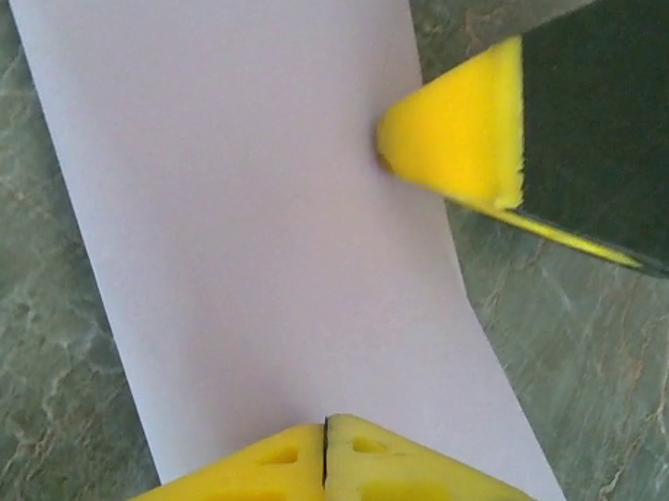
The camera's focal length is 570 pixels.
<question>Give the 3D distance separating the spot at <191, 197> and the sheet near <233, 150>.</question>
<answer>1.4cm.</answer>
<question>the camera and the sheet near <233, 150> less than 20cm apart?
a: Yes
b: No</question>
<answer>a</answer>
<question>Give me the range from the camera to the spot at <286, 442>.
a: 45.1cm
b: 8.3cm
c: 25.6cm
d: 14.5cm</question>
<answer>b</answer>
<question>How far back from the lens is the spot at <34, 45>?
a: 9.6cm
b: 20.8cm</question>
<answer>a</answer>
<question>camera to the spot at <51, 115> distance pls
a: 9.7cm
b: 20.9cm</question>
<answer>a</answer>
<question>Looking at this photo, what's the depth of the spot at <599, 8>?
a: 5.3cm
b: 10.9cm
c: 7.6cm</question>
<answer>b</answer>
